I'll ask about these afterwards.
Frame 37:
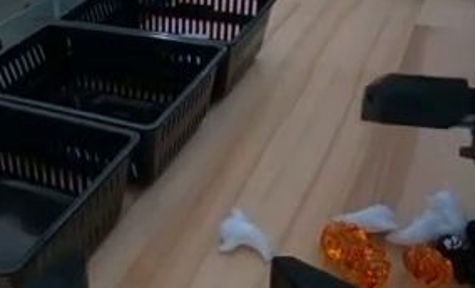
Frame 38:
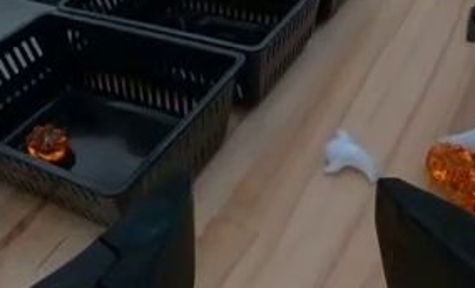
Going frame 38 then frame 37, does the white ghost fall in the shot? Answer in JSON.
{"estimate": "yes"}
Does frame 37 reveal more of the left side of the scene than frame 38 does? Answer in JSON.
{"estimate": "no"}
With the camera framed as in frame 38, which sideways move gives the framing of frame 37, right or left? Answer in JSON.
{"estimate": "right"}
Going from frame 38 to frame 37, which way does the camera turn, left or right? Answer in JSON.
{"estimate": "right"}
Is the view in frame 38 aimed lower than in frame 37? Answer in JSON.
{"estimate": "yes"}
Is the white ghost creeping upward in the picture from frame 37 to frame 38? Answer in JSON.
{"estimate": "yes"}
